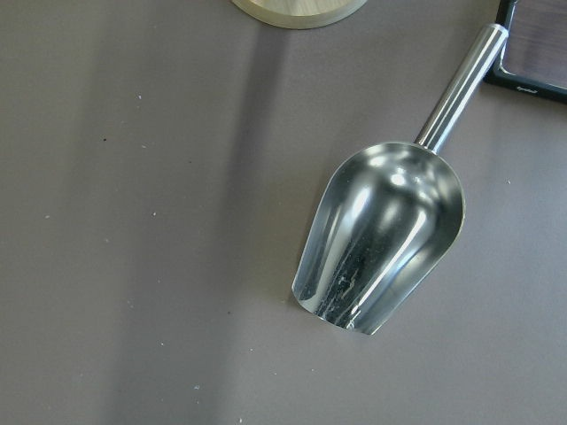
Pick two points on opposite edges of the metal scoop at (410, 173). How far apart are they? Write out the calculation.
Physical span: about 8.0 cm
Endpoints: (378, 145), (463, 219)
Span in pixels = sqrt((463 - 378)^2 + (219 - 145)^2) = 113 px
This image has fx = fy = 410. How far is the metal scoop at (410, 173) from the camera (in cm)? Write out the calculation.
Distance = focal length * physical span / span in pixels = 410 * 8.0 / 113 = 29.0 cm
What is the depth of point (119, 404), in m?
0.322
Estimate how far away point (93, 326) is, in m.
0.323
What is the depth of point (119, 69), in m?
0.326
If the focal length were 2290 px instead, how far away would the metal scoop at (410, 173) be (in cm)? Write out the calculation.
Distance = focal length * physical span / span in pixels = 2290 * 8.0 / 113 = 162.1 cm
